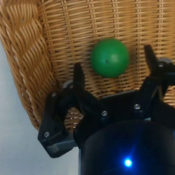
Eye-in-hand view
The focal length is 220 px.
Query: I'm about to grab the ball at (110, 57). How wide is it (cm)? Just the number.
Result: 4.6
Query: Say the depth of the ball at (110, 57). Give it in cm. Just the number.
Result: 24.9
